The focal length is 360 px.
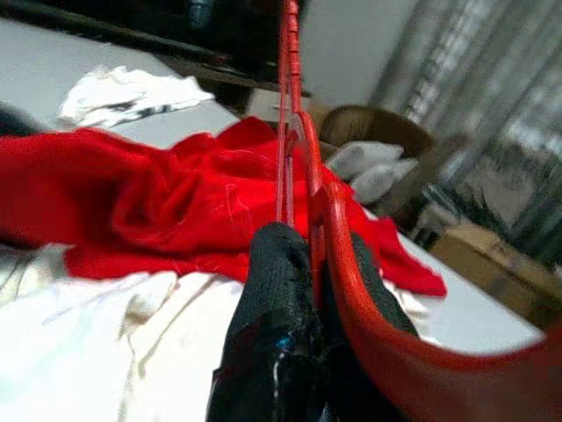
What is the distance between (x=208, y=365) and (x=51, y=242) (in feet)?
0.521

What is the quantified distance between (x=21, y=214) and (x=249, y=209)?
0.171 meters

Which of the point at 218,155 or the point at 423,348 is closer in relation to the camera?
the point at 423,348

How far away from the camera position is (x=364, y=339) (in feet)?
0.209

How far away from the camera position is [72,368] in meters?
0.194

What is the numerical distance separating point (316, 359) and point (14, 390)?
0.203 m

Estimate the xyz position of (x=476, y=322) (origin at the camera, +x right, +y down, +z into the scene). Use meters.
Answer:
(0.290, 0.171, 0.523)

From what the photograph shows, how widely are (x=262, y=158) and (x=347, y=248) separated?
31.6 cm

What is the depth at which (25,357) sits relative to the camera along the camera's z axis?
0.202 meters

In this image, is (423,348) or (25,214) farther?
(25,214)

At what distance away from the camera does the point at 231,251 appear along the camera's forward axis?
0.297 metres

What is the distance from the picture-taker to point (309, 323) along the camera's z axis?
0.064 m

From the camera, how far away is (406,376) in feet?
0.202

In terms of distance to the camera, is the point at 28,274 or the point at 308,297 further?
the point at 28,274

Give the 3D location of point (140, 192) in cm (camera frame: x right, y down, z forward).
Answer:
(-11.2, -1.1, 28.6)

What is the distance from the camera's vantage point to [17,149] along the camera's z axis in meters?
0.251

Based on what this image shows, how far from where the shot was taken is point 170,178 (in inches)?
11.85
